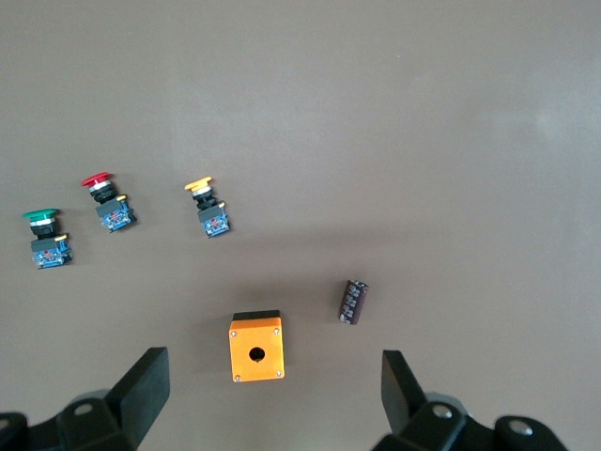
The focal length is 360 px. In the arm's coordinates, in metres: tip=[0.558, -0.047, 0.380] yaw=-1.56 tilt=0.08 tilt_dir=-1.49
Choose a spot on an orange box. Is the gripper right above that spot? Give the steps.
Orange box: pixel (255, 331)
Going straight down, the gripper lands at: (272, 239)
Gap right in the picture ≈ -0.026 m
Gap up in the picture ≈ -0.120 m
Picture right, in the arm's axes = (cos(yaw), sin(yaw)) = (cos(-1.56), sin(-1.56)) = (0.011, -1.000)
Picture up, in the arm's axes = (-sin(yaw), cos(yaw)) = (1.000, 0.011)
Move = gap right * picture right + gap up * picture up = -0.026 * (0.011, -1.000) + (-0.120) * (1.000, 0.011) = (-0.120, 0.025) m
Goal = tip + move = (0.558, -0.047) + (-0.120, 0.025) = (0.438, -0.022) m
Length of the move = sqrt((-0.120)^2 + 0.025^2) = 0.123 m
Lined up (within 0.02 m)? 0.123 >= 0.02, so no
